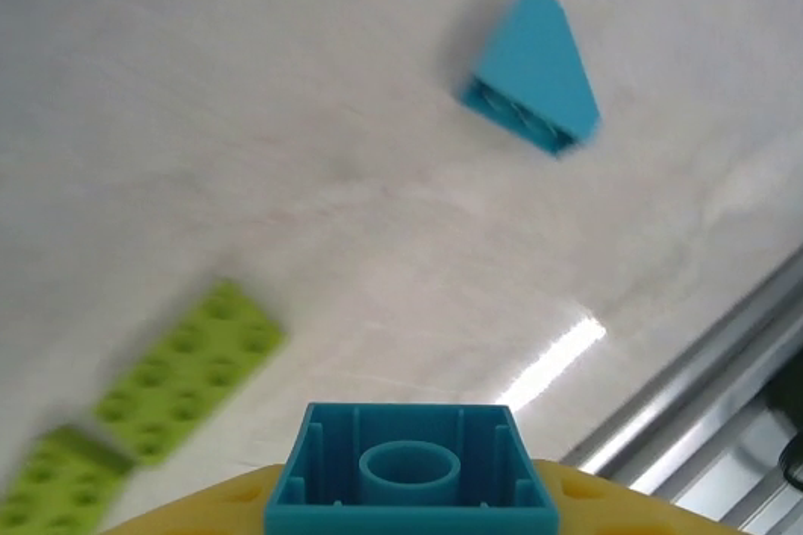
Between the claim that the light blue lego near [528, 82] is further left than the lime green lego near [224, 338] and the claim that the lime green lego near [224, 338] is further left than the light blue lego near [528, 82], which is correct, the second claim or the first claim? the second claim
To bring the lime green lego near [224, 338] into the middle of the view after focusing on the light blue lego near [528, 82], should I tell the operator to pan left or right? left
